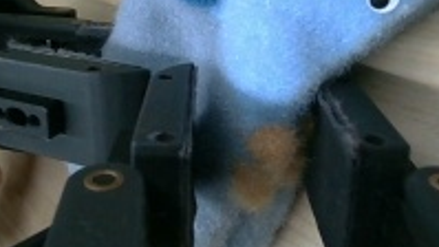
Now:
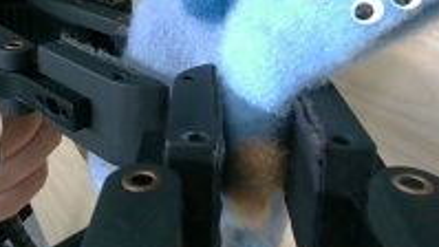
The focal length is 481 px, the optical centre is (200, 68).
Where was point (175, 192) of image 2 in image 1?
on the gripper
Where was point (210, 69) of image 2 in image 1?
moved
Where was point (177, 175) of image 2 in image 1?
on the gripper
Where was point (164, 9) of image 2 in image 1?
moved
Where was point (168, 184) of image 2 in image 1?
on the gripper
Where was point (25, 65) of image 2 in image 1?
moved
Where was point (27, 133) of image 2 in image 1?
moved
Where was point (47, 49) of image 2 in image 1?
moved
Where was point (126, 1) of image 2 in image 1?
moved
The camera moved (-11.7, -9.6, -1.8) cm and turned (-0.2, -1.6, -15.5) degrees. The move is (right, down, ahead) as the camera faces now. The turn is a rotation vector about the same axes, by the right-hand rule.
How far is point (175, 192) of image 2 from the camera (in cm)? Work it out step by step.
In image 1: it moves with the camera, so can't triangulate
Estimated depth ~ 6.3 cm
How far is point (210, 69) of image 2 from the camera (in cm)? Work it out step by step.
In image 1: it moved, so can't triangulate
Estimated depth ~ 9.8 cm
